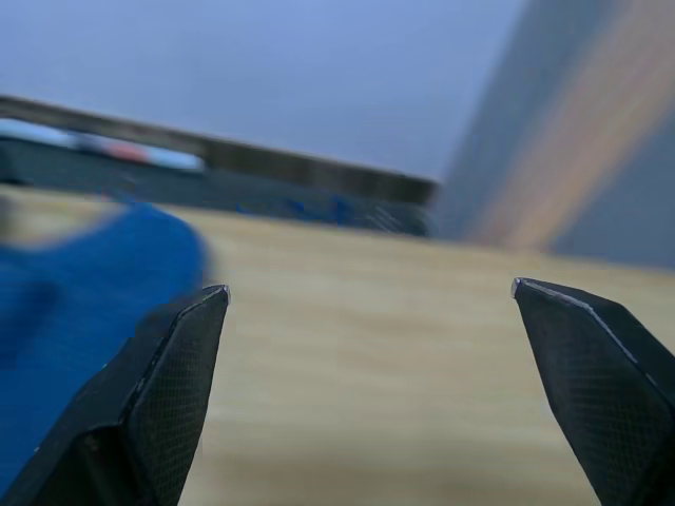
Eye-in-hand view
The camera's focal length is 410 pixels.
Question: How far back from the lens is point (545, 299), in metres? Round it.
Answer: 0.09

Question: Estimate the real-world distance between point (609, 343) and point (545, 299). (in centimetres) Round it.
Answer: 2

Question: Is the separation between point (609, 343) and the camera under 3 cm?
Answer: nope

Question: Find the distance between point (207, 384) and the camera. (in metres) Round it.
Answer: 0.09

